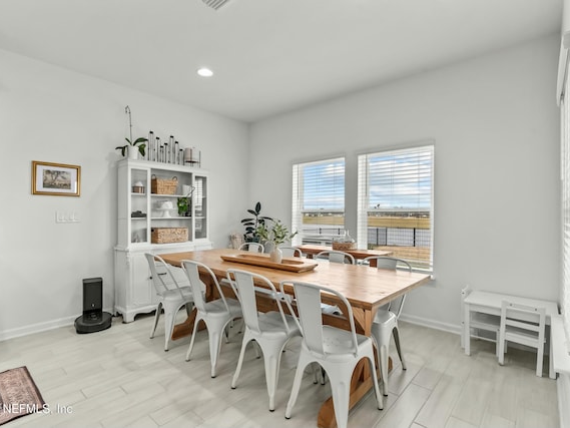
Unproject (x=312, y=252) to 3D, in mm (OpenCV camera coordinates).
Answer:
(370, 522, 4252)

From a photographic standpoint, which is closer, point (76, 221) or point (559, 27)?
point (559, 27)

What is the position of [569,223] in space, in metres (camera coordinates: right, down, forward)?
(1.54, 0.05, 1.69)

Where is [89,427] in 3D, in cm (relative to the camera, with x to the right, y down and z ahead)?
(-119, 130, 188)

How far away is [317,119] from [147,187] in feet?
8.52

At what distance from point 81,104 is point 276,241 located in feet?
9.79

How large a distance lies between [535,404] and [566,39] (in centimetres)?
224

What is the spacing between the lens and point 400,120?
3.81 m

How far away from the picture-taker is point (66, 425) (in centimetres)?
190

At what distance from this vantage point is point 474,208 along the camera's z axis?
328 cm

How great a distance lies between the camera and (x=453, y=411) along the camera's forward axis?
6.67ft

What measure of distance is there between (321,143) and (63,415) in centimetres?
404

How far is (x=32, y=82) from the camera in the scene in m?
3.38

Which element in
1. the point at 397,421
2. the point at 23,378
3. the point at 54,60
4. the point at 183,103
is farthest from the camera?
the point at 183,103

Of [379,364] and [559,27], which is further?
[559,27]

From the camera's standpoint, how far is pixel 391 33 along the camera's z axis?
2.88m

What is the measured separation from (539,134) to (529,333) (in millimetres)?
1829

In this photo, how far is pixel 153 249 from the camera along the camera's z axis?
157 inches

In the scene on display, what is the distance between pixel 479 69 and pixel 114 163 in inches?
173

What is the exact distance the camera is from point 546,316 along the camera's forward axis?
254cm

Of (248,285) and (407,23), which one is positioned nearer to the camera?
(248,285)

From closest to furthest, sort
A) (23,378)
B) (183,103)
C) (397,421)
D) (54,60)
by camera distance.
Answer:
(397,421) < (23,378) < (54,60) < (183,103)

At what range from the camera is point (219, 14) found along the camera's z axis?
2632 millimetres
